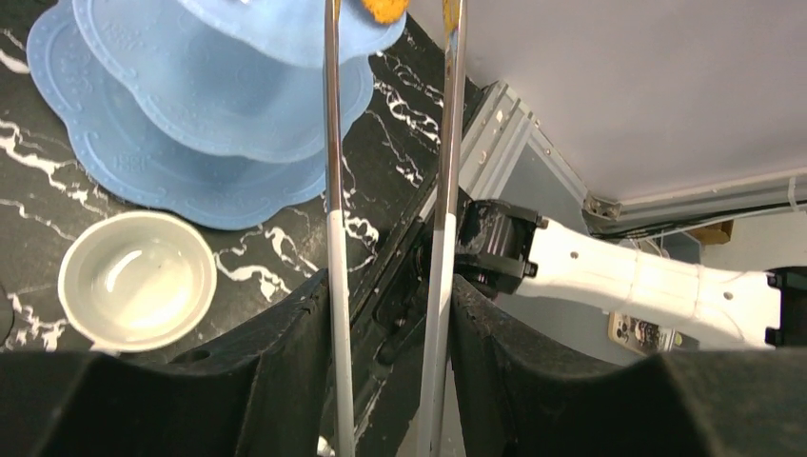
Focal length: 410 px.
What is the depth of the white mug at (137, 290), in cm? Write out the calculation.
True size ≈ 8.9 cm
Edges: (137, 210), (137, 351)
Size in pixels = 351 − 210 = 141 px
Depth = focal length × true size / size in pixels = 410 × 8.9 / 141 = 25.9 cm
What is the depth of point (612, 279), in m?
0.34
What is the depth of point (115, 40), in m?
0.24
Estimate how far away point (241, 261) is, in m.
0.38
